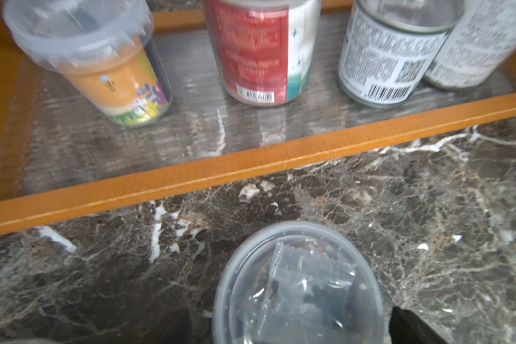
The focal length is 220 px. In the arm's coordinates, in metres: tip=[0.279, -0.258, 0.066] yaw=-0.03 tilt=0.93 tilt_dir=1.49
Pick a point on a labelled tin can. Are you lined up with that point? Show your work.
Labelled tin can: pixel (496, 24)
Spot straight below the gripper: (291, 319)
Error right in the image ≈ 0.144 m
Error up in the image ≈ 0.173 m
Image right, in the arm's axes = (cos(yaw), sin(yaw)) = (cos(-0.03), sin(-0.03)) = (1.000, -0.030)
Image up, in the arm's axes = (-sin(yaw), cos(yaw)) = (0.030, 1.000)
Move = error right * image right + error up * image up = 0.144 * (1.000, -0.030) + 0.173 * (0.030, 1.000) = (0.149, 0.169) m
Goal = tip + move = (0.279, -0.258) + (0.149, 0.169) = (0.428, -0.089) m
Length of the move = sqrt(0.149^2 + 0.169^2) = 0.225 m
Lined up (within 0.02 m)? 0.225 >= 0.02, so no
